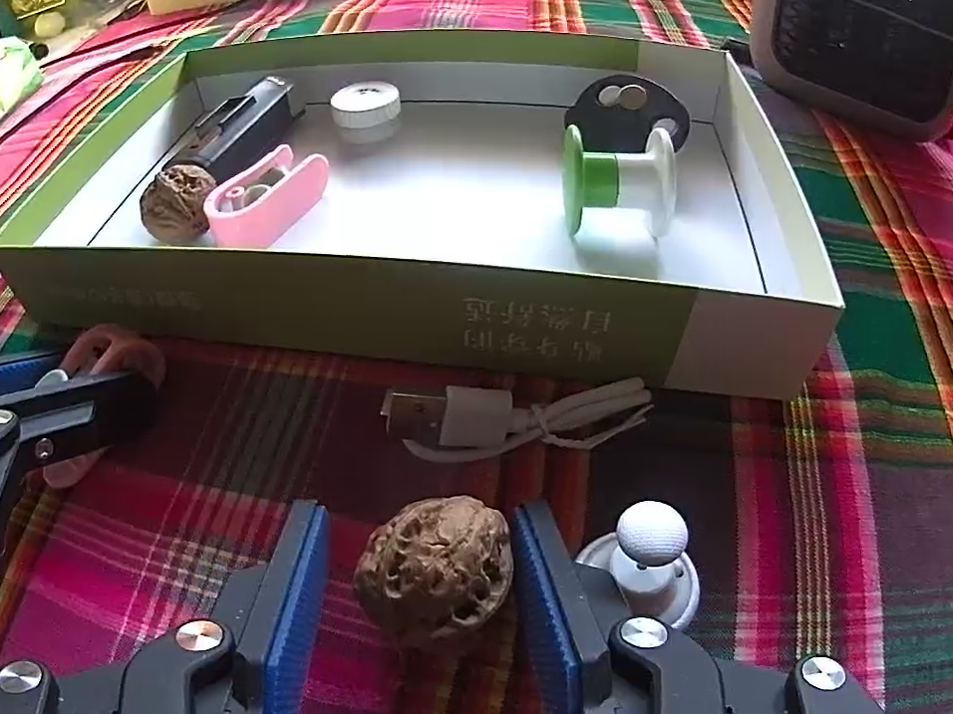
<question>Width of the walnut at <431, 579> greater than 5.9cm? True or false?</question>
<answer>false</answer>
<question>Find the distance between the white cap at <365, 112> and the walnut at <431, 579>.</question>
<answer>~17.3cm</answer>
